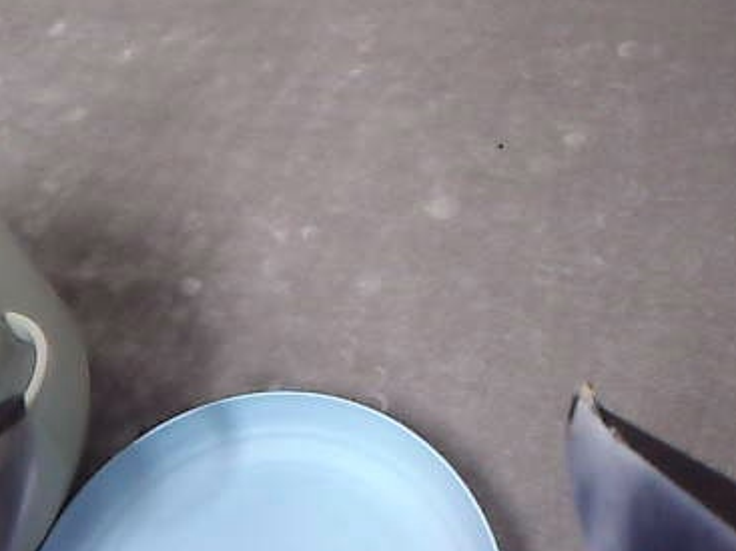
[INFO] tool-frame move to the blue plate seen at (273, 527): left 1.1 centimeters, then down 18.7 centimeters, then forward 21.0 centimeters
